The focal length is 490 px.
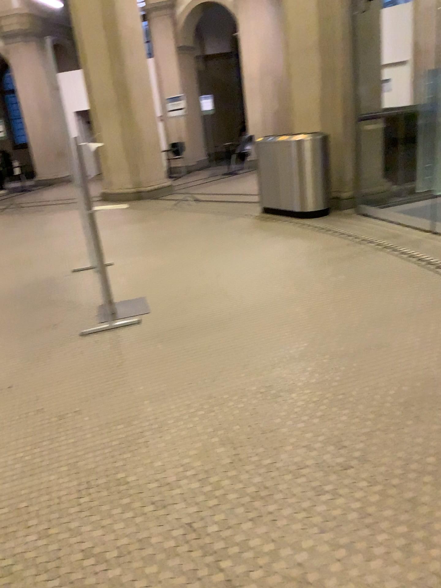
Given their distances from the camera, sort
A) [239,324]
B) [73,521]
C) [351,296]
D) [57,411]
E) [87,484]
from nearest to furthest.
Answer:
[73,521]
[87,484]
[57,411]
[239,324]
[351,296]

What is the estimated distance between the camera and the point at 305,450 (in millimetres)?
2070

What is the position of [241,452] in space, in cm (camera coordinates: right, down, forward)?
(9, 71, 210)

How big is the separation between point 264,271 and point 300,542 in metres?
3.00

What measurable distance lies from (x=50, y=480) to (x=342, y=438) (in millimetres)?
1265

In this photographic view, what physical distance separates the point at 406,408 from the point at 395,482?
1.66ft

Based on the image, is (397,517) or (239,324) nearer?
(397,517)

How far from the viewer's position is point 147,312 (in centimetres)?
379

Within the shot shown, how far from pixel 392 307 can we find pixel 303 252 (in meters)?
1.61

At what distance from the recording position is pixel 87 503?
192 centimetres

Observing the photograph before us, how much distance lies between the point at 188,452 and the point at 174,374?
73 cm

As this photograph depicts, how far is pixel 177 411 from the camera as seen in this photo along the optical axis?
2.47 m

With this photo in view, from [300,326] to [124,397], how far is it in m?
1.27

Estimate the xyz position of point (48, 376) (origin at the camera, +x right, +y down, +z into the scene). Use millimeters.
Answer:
(-1041, 542, 2963)

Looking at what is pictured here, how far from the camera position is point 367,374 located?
2590 millimetres

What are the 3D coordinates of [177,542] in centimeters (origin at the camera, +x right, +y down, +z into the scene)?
(-15, 89, 170)

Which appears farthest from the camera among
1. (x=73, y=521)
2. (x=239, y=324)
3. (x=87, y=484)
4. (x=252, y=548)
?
(x=239, y=324)

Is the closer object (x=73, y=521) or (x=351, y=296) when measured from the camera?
(x=73, y=521)

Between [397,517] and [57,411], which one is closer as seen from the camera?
[397,517]

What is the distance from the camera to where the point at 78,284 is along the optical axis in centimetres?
471

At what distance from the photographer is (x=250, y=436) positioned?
220 cm

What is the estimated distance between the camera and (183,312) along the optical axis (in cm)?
372

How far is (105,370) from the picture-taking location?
2977 millimetres
